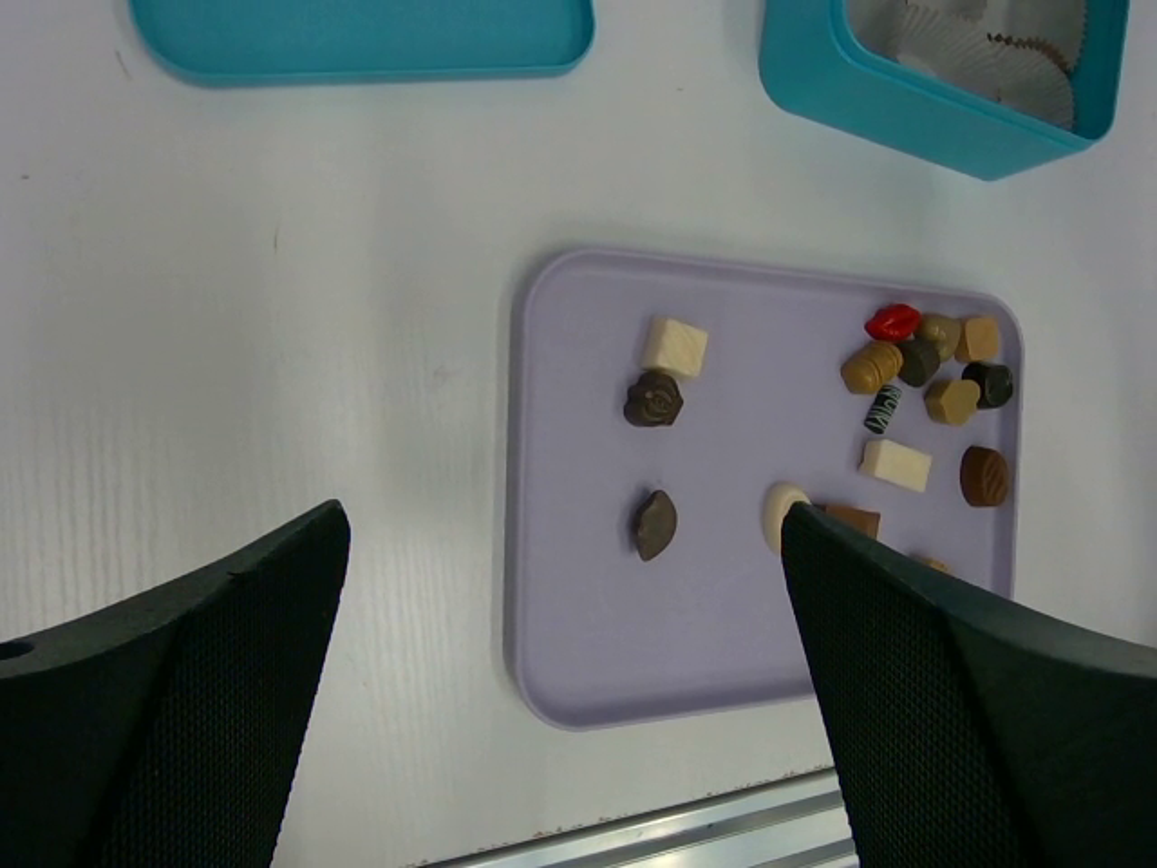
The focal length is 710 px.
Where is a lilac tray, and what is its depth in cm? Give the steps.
Location: (617, 637)
Edges: (757, 702), (769, 270)
Span in the image = √((769 − 757)² + (702 − 270)²) = 432 px
Actual span ≈ 22.2 cm
Distance from the camera = focal length × actual span ÷ span in the image = 710 × 22.2 ÷ 432 = 36.5 cm
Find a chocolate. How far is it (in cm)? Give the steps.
Location: (653, 405)
Edges: (628, 398), (682, 398)
Span in the image = 682 − 628 = 54 px
Actual span ≈ 2.5 cm
Distance from the camera = focal length × actual span ÷ span in the image = 710 × 2.5 ÷ 54 = 32.9 cm
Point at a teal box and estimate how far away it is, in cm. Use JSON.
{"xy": [821, 76], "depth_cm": 33.3}
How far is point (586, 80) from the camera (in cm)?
32.6
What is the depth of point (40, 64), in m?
0.252
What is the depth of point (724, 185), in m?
0.353
